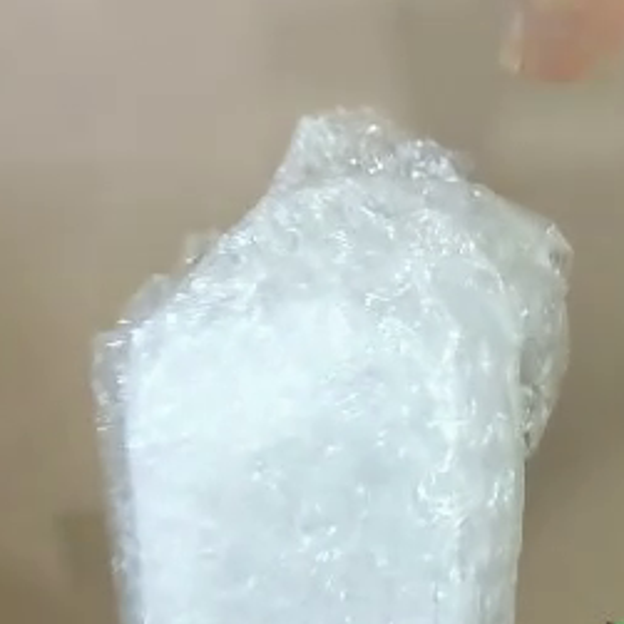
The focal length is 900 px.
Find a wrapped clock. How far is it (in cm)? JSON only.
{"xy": [331, 471], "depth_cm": 11.4}
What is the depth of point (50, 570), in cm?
20.9
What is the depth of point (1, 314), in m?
0.197
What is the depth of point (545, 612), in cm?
20.0
